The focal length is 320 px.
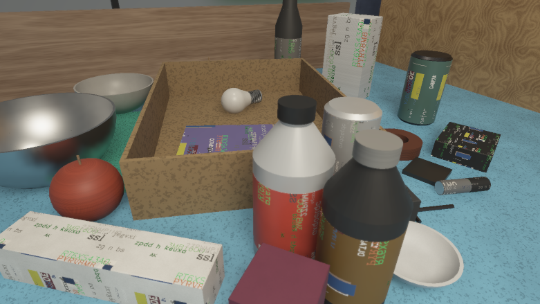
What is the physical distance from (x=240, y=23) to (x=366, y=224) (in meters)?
0.847

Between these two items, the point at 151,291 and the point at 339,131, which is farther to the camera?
the point at 339,131

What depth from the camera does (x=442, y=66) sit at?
52.6 centimetres

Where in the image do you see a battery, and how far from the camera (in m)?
[462,185], 0.394 m

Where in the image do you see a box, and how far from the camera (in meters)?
(466, 146), 0.458 meters

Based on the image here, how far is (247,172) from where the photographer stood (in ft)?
1.136

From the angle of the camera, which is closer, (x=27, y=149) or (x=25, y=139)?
(x=27, y=149)

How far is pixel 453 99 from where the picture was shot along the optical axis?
2.326 feet

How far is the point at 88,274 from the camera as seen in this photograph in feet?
0.822

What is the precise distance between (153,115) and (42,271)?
272mm

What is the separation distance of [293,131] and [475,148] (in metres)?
0.345

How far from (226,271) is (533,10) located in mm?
745

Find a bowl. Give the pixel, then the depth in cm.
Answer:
[427,258], 30.6 cm

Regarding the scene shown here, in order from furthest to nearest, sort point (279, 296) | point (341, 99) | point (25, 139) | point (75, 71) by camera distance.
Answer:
point (75, 71), point (25, 139), point (341, 99), point (279, 296)

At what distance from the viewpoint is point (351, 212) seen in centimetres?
20.7

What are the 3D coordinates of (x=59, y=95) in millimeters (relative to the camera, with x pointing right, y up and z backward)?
(-313, 83, -470)

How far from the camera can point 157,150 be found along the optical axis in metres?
0.479

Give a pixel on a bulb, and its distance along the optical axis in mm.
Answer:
(239, 100), 578 mm

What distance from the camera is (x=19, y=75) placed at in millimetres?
736

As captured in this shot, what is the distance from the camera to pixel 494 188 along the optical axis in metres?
0.417

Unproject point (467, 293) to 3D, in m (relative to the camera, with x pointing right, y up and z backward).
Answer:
(0.172, -0.123, -0.278)
